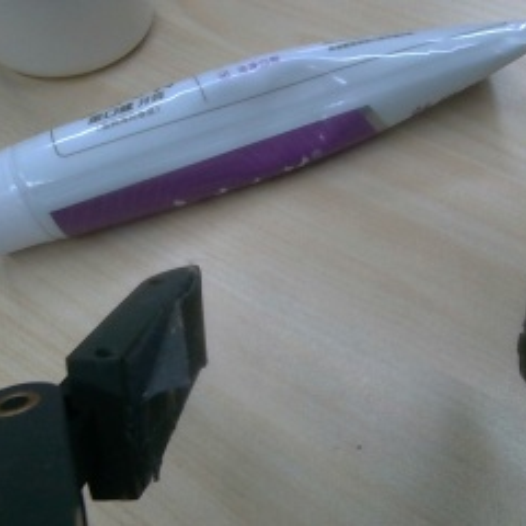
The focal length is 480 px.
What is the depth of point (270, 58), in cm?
14.8
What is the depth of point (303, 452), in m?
0.119
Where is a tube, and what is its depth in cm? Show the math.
Position in the image: (231, 126)
Endpoints: (237, 64), (272, 175)
Apparent size = sqrt((272 - 237)**2 + (175 - 64)**2) = 116 px
True size ~ 3.5 cm
Distance from the camera = focal length * true size / apparent size = 480 * 3.5 / 116 = 14.5 cm
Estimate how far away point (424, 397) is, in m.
0.126
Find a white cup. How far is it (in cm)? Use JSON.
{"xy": [47, 38], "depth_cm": 17.2}
